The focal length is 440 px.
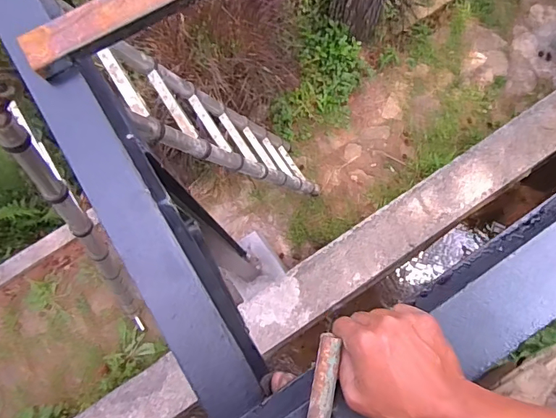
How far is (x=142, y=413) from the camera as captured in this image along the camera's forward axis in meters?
2.396

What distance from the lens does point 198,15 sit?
245.9 cm

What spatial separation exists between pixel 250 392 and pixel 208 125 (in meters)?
1.515

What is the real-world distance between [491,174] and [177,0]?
2.373 m

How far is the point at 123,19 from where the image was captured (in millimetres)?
655

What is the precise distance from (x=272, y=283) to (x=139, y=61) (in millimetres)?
1376

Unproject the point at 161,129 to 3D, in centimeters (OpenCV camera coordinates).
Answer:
(-33.5, -22.8, 129.3)

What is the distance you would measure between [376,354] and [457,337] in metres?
0.104

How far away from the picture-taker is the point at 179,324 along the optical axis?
1.913ft

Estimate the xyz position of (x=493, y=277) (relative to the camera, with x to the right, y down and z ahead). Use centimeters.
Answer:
(21.4, 6.8, 42.6)

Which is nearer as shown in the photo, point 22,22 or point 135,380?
point 22,22

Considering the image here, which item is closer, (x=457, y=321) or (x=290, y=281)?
(x=457, y=321)

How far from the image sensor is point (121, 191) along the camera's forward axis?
612 millimetres

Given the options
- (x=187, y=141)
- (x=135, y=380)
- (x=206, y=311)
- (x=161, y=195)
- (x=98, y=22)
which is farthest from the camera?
(x=135, y=380)

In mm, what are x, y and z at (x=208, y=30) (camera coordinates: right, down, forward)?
(-387, -996, 2506)

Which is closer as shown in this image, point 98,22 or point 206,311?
point 206,311

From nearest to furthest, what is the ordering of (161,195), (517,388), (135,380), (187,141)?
(517,388) → (161,195) → (187,141) → (135,380)

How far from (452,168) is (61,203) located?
7.083 feet

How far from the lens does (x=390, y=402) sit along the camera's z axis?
0.365 m

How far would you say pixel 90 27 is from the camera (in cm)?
64.8

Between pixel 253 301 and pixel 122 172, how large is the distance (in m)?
1.928

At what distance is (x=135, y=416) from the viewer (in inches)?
94.34

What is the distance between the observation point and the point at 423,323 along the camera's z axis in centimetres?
38.5
